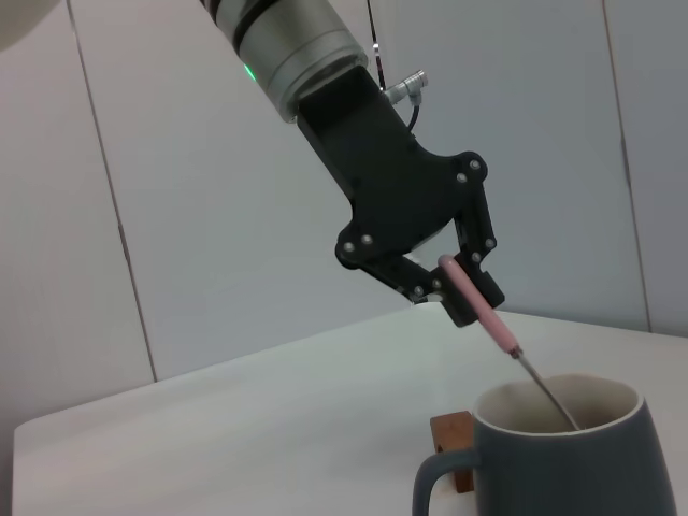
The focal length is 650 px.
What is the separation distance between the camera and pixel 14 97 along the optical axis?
2.550 ft

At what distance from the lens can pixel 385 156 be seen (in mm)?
329

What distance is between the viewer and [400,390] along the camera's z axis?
2.108 feet

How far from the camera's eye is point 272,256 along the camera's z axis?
926 mm

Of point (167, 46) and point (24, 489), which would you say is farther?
point (167, 46)

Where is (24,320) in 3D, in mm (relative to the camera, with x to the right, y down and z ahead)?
(-395, 74, 795)

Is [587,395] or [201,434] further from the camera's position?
[201,434]

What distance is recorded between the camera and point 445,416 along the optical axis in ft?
1.53

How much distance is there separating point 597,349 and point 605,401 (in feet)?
1.19

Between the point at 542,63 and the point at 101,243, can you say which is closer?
the point at 542,63

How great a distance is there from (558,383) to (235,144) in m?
0.66

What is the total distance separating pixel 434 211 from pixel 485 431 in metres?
0.11

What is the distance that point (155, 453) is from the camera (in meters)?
0.60

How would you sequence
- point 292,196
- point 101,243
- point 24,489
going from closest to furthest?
point 24,489 → point 101,243 → point 292,196

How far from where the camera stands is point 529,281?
82.9cm

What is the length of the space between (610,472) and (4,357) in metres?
0.74

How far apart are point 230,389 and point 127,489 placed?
23.7 centimetres

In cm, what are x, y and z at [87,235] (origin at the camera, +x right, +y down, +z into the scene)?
(-33.0, -2.9, 82.0)

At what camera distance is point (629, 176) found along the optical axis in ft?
2.18

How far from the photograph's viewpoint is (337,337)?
924 millimetres

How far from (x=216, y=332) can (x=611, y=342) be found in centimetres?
50.4

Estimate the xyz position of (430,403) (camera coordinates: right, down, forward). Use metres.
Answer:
(0.072, 0.132, 0.594)

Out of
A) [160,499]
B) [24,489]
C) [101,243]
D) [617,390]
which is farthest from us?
[101,243]
